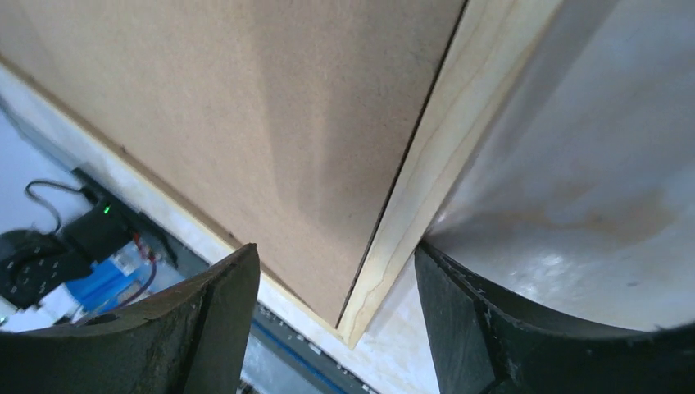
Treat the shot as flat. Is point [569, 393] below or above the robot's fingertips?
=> Point [569, 393] appears below the robot's fingertips in the shot.
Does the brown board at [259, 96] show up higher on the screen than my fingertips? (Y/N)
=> Y.
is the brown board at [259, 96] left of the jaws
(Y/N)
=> Y
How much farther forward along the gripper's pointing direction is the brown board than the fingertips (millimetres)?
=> The brown board is 47 millimeters ahead.
